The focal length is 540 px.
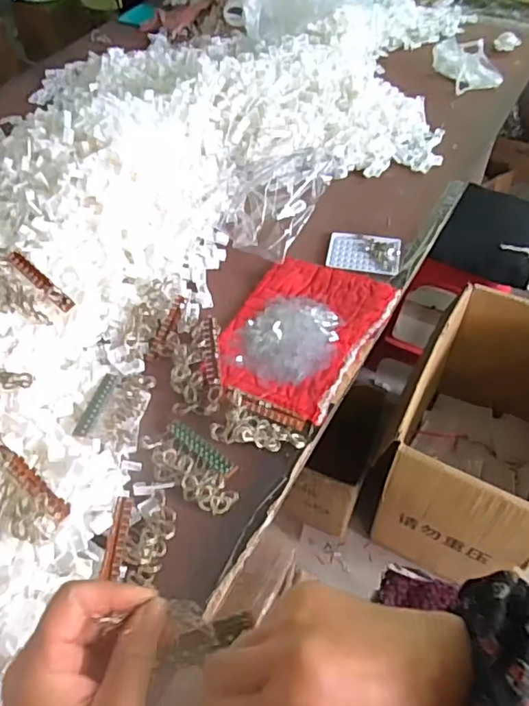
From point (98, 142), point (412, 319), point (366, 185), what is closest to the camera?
point (98, 142)

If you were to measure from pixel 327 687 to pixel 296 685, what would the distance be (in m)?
0.015

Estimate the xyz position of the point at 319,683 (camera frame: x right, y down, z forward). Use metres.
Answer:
(0.025, 0.149, 0.246)

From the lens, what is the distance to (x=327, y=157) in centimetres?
116.5

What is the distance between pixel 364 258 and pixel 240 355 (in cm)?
31.8

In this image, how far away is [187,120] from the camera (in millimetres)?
1153

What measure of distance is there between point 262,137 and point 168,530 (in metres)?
0.846

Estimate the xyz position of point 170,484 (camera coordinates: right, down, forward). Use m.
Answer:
(-0.127, 0.179, 0.738)

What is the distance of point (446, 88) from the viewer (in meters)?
1.390

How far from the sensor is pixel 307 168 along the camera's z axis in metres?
1.162

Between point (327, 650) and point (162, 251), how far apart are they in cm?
80.9

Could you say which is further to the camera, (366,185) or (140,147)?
(366,185)

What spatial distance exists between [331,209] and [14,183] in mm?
589

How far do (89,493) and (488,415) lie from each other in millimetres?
1180

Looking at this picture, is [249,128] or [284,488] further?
[249,128]

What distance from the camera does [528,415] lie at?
4.678 feet

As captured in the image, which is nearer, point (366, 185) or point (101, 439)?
point (101, 439)

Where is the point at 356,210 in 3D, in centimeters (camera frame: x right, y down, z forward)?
(18.5, -28.6, 109.3)

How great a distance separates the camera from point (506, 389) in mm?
1458

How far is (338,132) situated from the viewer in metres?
1.188

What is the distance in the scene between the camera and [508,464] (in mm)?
1363

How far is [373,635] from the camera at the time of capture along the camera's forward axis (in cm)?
26.3

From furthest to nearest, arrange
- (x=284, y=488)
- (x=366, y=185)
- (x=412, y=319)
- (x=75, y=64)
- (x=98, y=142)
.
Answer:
1. (x=412, y=319)
2. (x=75, y=64)
3. (x=366, y=185)
4. (x=98, y=142)
5. (x=284, y=488)
